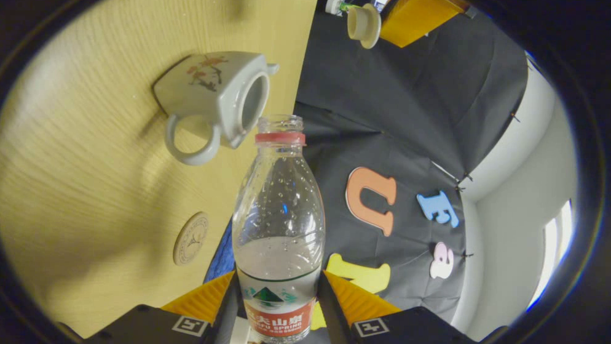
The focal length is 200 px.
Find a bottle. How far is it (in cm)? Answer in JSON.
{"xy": [279, 212], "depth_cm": 11.2}
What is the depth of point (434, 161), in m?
1.21
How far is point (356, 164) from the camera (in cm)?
95.7
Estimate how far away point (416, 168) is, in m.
1.13
